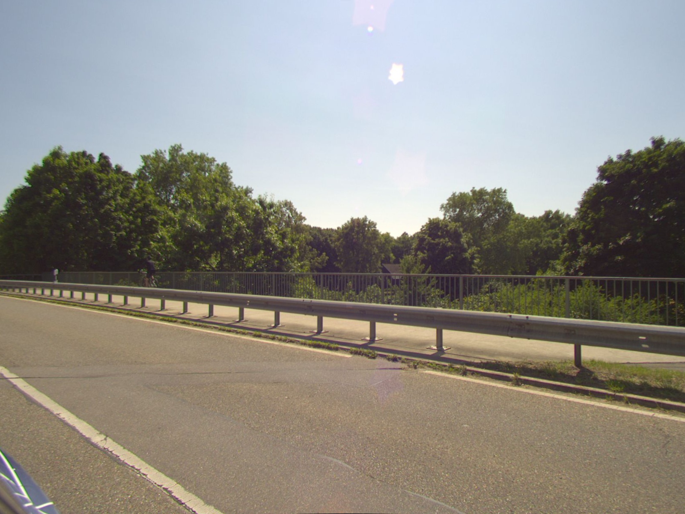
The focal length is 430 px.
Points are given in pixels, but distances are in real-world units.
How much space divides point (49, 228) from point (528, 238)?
66.7 metres

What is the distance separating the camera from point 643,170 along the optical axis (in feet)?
98.6

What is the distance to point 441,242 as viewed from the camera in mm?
45368

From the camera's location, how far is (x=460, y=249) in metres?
45.1

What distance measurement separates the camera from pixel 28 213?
36086 millimetres

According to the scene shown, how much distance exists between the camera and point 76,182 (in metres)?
38.2

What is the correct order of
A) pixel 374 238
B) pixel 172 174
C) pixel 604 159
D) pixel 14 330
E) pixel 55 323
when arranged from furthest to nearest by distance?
pixel 374 238 → pixel 172 174 → pixel 604 159 → pixel 55 323 → pixel 14 330

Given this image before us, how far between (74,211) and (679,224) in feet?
145

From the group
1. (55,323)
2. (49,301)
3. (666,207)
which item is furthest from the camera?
(666,207)

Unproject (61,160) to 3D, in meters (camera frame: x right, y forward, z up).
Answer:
(-23.99, 36.75, 8.00)

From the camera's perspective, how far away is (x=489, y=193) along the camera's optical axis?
7499cm

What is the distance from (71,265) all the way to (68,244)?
1.64m

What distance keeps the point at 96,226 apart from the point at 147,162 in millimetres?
24272

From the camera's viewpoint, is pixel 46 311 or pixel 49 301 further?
pixel 49 301

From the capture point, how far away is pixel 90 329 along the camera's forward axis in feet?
31.2

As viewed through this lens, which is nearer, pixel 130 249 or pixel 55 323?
pixel 55 323

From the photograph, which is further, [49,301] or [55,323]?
[49,301]

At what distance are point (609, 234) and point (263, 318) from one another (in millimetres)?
28853

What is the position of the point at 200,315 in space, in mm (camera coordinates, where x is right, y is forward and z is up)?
(-3608, 10938, -1460)

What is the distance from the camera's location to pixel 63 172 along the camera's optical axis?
129 ft

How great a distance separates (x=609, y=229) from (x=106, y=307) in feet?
103

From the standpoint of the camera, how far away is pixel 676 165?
96.5 ft

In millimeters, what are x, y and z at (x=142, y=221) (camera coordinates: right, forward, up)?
(-18025, 38833, 3140)
